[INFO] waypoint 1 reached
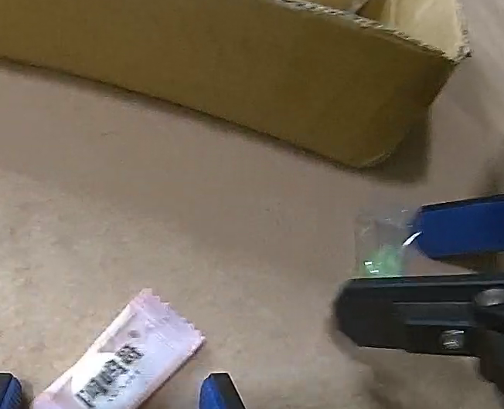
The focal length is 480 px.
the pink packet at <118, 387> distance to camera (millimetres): 109
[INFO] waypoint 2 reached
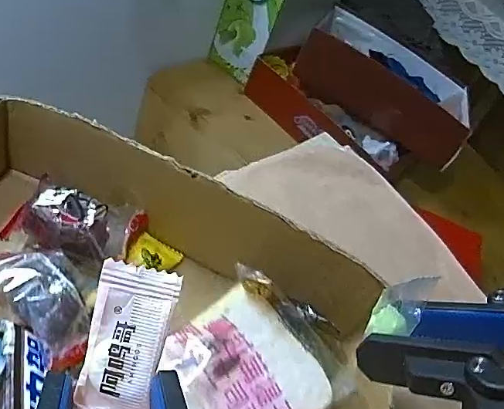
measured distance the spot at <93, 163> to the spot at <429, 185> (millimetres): 765
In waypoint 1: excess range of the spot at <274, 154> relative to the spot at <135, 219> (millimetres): 28
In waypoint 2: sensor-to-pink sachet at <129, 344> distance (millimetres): 111
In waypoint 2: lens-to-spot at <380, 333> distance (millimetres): 163
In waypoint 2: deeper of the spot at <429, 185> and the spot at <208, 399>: spot at <429, 185>
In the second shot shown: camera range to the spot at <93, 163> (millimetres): 254
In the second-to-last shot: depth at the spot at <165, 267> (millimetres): 132
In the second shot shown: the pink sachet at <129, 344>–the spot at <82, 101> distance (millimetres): 688
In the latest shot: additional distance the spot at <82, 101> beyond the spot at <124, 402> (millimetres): 615
